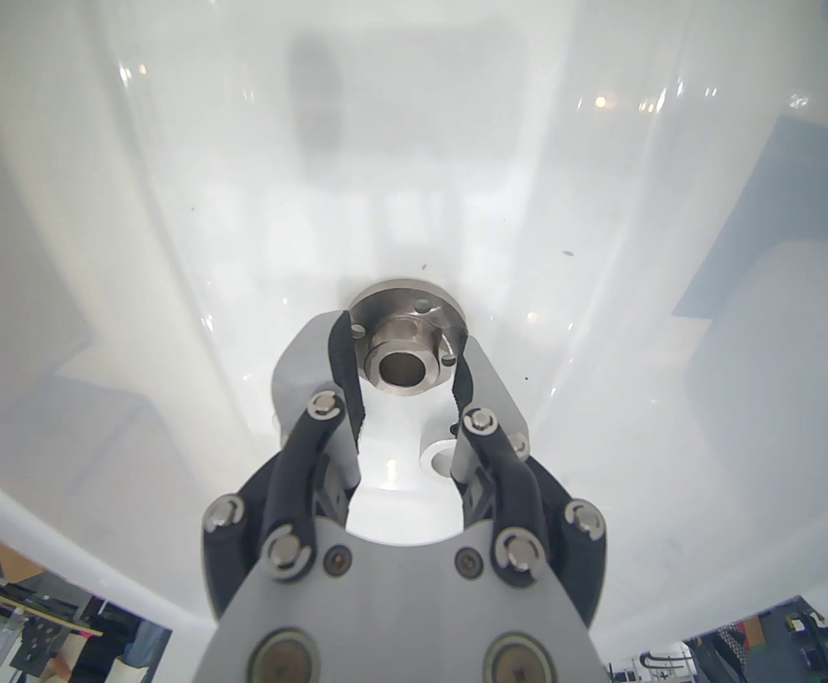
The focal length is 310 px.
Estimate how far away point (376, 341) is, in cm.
12.3
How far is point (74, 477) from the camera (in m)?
0.14
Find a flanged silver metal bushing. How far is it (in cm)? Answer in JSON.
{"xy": [406, 326], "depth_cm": 12.2}
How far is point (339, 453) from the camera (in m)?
0.08
